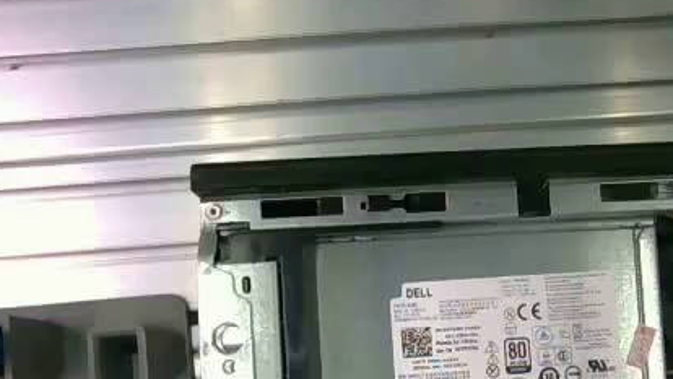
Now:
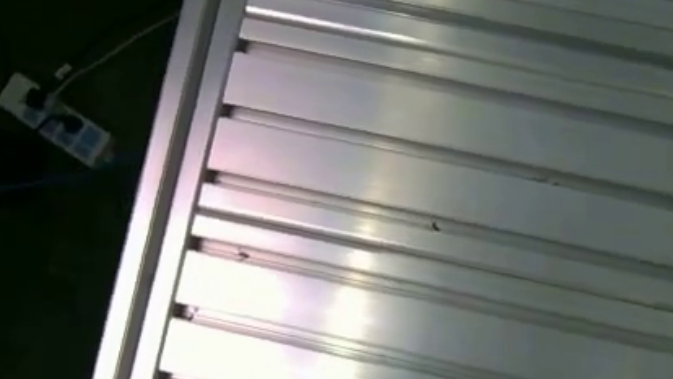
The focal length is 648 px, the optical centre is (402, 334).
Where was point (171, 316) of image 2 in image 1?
out of view
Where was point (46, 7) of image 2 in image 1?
out of view
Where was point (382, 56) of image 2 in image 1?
out of view
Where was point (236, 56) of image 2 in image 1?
out of view
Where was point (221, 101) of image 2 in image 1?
out of view
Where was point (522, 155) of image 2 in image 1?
out of view
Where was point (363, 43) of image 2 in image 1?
out of view
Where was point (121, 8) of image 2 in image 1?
out of view
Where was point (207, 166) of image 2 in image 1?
out of view
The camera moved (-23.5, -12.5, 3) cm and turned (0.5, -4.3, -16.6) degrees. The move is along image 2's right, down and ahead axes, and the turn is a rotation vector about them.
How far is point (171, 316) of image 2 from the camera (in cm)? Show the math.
In image 1: out of view, so can't triangulate
Depth by eye ≈ 37.5 cm
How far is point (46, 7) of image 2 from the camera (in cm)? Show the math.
In image 1: out of view, so can't triangulate
Depth by eye ≈ 125.1 cm
